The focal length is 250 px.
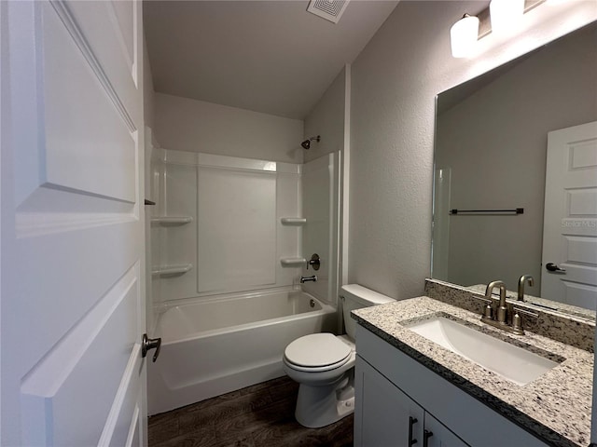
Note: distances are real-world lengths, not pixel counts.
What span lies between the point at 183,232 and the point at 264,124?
4.51 feet

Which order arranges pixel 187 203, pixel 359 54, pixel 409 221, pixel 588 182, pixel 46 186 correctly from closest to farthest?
pixel 46 186
pixel 588 182
pixel 409 221
pixel 359 54
pixel 187 203

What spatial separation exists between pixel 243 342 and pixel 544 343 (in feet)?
5.39

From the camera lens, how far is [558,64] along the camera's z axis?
3.15 ft

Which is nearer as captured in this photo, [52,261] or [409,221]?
[52,261]

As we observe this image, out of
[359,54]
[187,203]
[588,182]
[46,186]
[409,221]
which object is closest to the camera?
[46,186]

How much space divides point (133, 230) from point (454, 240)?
144cm

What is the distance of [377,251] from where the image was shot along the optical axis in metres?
1.80

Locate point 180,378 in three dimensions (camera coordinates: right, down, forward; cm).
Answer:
(-79, 104, 166)

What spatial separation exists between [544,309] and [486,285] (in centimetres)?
23

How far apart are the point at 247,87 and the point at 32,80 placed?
7.52ft

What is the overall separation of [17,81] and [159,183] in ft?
6.91

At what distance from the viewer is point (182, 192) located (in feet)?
7.47

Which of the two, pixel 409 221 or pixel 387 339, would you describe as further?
pixel 409 221

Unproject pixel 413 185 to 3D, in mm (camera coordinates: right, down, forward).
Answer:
(707, -232, 1521)

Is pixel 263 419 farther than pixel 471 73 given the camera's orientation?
Yes

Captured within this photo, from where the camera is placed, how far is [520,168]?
1.07 m

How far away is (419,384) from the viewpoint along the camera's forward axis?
2.82ft

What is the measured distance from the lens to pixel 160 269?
2123 mm

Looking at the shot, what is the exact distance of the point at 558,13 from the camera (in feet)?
3.14

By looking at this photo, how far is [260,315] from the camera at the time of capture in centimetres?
259

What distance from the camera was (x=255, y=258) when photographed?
2.62 metres

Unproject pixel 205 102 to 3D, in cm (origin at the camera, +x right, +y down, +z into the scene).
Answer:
(-88, -115, 236)
